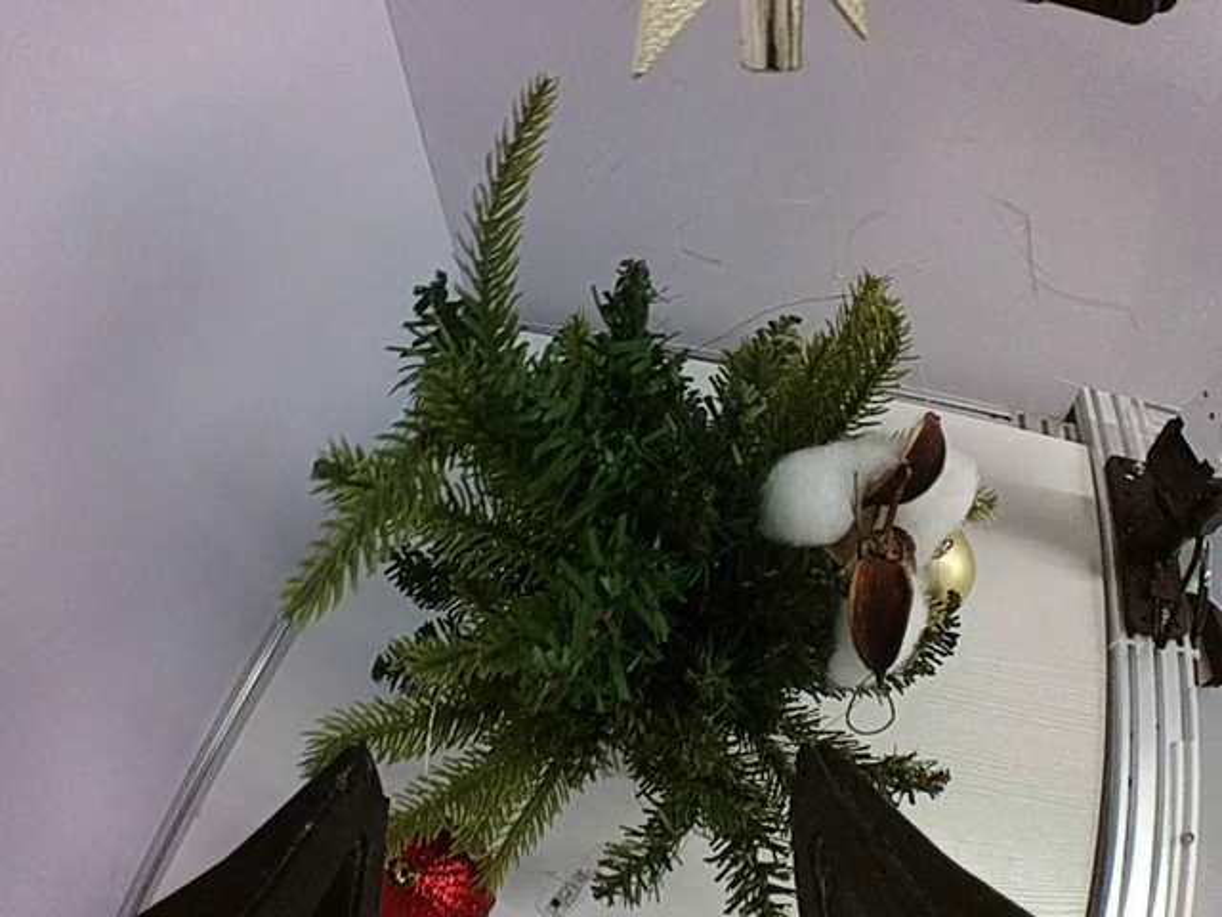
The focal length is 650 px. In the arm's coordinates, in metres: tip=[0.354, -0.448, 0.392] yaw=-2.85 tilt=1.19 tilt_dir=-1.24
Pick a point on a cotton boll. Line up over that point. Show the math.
Cotton boll: at (808, 495)
Where the gripper would land: (641, 876)
Offset right in the picture ~ 0.052 m
Offset up in the picture ~ 0.075 m
Picture right, in the arm's axes = (cos(yaw), sin(yaw)) = (cos(-2.85), sin(-2.85)) = (-0.958, -0.287)
Picture up, in the arm's axes = (-sin(yaw), cos(yaw)) = (0.287, -0.958)
Move = offset right * picture right + offset up * picture up = 0.052 * (-0.958, -0.287) + 0.075 * (0.287, -0.958) = (-0.028, -0.087) m
New position = tip + move = (0.354, -0.448) + (-0.028, -0.087) = (0.326, -0.535) m
Length of the move = sqrt((-0.028)**2 + (-0.087)**2) = 0.091 m
Lined up already (within 0.02 m)? 0.091 >= 0.02, so no
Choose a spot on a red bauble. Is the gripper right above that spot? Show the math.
Red bauble: at (430, 879)
Where the gripper would land: (641, 876)
Offset right in the picture ~ -0.073 m
Offset up in the picture ~ -0.006 m
Picture right, in the arm's axes = (cos(yaw), sin(yaw)) = (cos(-2.85), sin(-2.85)) = (-0.958, -0.287)
Picture up, in the arm's axes = (-sin(yaw), cos(yaw)) = (0.287, -0.958)
Move = offset right * picture right + offset up * picture up = -0.073 * (-0.958, -0.287) + (-0.006) * (0.287, -0.958) = (0.068, 0.027) m
New position = tip + move = (0.354, -0.448) + (0.068, 0.027) = (0.422, -0.421) m
Length of the move = sqrt(0.068**2 + 0.027**2) = 0.073 m
Lined up (within 0.02 m)? 0.073 >= 0.02, so no
